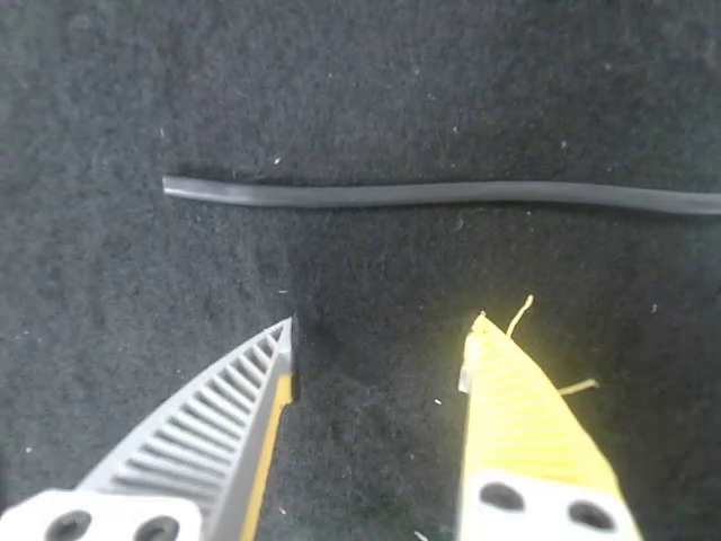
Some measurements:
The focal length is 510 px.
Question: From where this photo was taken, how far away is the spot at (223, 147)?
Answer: 12.0 centimeters

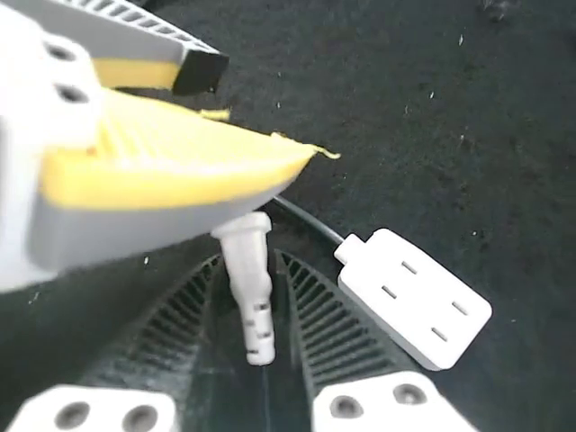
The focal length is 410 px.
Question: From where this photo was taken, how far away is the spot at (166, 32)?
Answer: 10.9 centimeters

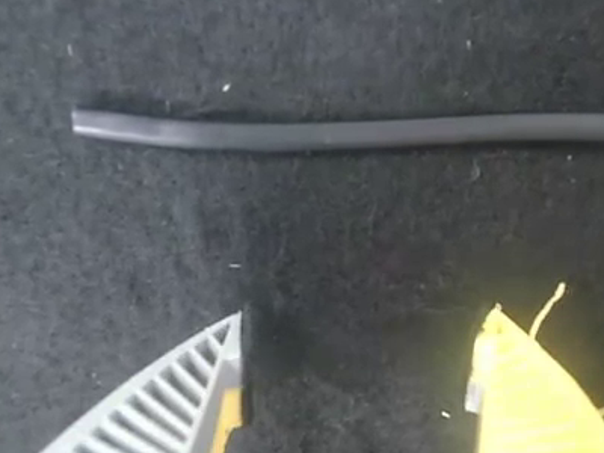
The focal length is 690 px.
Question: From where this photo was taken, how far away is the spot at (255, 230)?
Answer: 12.4 centimeters

